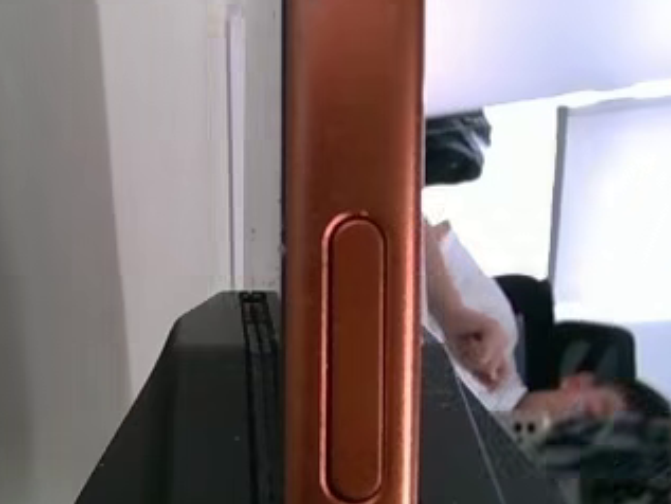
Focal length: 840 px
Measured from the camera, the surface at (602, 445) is 0.286 m away.
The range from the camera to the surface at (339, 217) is 0.060 m.
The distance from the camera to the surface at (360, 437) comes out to 0.059 m.
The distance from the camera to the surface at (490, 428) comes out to 0.077 m.
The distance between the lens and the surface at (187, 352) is 0.076 m.
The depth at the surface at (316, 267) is 0.060 m.
